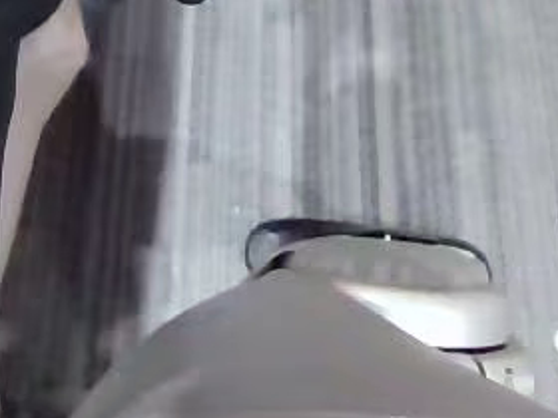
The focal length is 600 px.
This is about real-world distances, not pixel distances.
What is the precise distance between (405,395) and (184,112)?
1.710 feet

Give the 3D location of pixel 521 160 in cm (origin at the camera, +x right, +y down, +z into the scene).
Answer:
(21.4, -4.9, 62.4)

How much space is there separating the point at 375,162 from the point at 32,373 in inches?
15.34

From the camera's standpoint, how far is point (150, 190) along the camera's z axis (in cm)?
60.7

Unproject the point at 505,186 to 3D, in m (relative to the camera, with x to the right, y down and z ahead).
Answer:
(0.198, -0.025, 0.619)

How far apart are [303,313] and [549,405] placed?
446 millimetres

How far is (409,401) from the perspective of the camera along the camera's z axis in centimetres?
13.0

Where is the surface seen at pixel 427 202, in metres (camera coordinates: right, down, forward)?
(0.132, -0.010, 0.614)

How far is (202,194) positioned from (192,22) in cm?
19.3

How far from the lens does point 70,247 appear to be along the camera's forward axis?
595mm

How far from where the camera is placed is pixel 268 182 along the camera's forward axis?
0.613 metres

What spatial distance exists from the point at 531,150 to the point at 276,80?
0.237 meters

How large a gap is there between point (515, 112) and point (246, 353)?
0.540 m

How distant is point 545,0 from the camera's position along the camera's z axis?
0.652 metres

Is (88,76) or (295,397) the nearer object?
(295,397)

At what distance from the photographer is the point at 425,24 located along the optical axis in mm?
645

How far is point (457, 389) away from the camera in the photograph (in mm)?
137

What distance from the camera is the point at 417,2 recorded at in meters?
0.649

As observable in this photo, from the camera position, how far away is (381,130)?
2.050ft
